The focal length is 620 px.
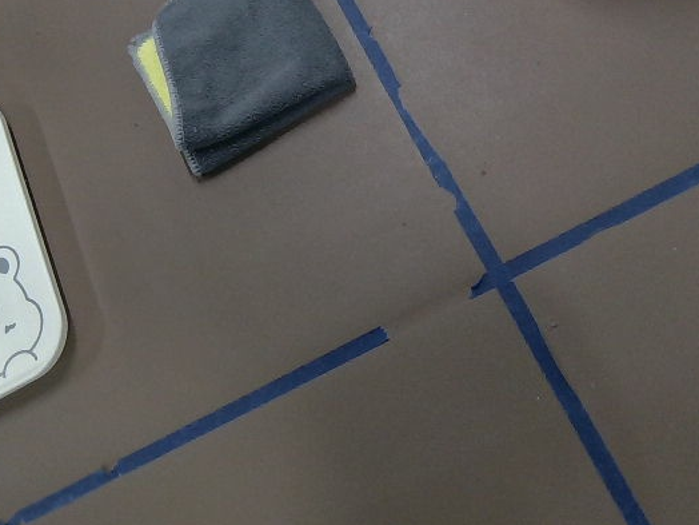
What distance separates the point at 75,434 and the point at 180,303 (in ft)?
0.350

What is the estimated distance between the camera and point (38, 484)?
0.390 metres

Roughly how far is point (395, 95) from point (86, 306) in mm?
245

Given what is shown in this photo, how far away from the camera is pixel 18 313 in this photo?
1.357 feet

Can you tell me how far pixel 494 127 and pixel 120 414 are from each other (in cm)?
28.9

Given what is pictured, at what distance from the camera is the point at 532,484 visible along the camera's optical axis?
0.327 m

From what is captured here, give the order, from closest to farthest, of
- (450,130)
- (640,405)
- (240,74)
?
(640,405) < (450,130) < (240,74)

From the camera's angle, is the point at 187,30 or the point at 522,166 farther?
the point at 187,30

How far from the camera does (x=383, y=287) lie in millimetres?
363

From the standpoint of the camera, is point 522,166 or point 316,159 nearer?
point 522,166

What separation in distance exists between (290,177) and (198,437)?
0.169 meters

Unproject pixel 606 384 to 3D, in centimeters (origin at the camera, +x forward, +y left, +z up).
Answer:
(32.8, -13.3, -6.3)

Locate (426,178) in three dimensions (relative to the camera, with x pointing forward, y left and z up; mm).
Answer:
(369, -46, 50)

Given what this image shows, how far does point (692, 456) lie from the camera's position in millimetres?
313

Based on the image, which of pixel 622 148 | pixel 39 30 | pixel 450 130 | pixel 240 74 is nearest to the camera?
pixel 622 148

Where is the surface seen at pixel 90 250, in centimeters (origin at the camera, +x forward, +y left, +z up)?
(41.2, 17.6, 0.8)

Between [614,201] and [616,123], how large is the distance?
45mm

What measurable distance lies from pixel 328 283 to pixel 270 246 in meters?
0.045

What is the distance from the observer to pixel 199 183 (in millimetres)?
403

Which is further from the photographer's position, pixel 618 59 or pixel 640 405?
pixel 618 59

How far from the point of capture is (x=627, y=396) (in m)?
0.324

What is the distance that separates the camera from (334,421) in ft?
1.166

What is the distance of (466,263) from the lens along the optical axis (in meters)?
0.354
